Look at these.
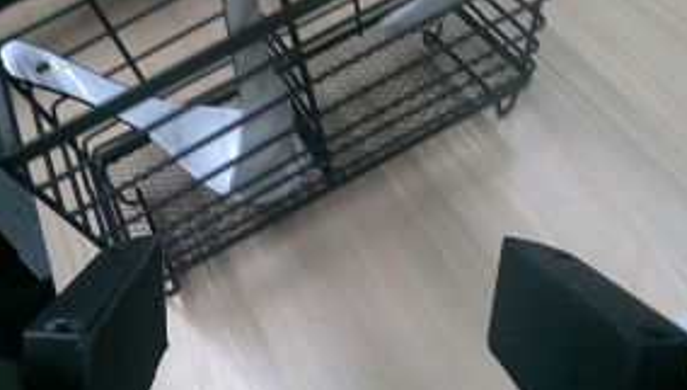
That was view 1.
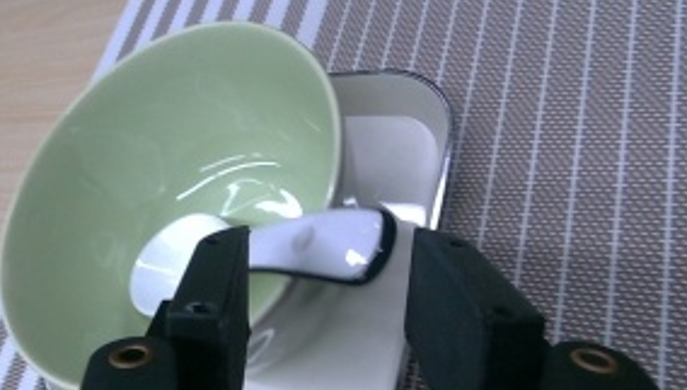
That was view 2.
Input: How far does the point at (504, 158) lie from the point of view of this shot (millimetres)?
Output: About 195 millimeters.
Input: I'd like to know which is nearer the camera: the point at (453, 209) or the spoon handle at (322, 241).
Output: That's the spoon handle at (322, 241).
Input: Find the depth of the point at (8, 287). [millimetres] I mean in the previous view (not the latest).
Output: It's roughly 500 millimeters from the lens.
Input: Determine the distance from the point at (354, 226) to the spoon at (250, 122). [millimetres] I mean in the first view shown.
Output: Around 94 millimeters, point to point.
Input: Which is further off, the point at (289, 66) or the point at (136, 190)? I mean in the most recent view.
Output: The point at (136, 190).
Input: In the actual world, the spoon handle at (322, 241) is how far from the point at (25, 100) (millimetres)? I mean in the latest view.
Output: My estimate is 310 millimeters.
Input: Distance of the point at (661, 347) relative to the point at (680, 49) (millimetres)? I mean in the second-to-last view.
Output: Estimated: 271 millimeters.
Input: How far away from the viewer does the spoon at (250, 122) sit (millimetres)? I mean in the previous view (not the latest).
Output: 185 millimeters or so.
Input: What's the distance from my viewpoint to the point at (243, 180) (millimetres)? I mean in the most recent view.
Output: It's 206 millimeters away.
